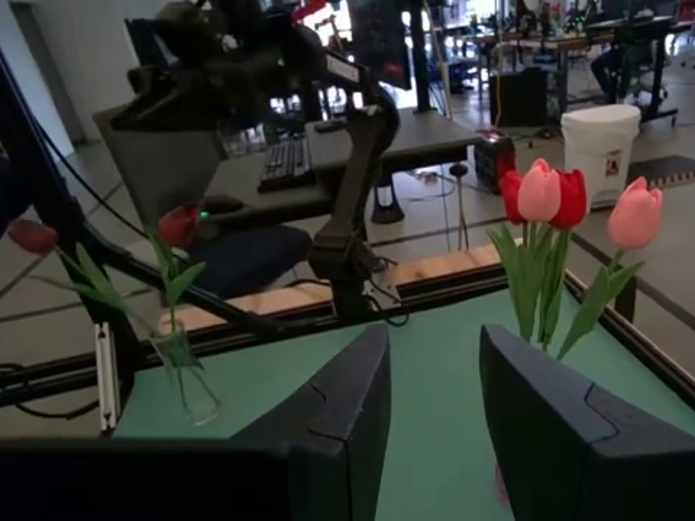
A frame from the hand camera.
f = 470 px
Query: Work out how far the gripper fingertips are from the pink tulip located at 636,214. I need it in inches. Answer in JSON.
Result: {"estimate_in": 10.4}
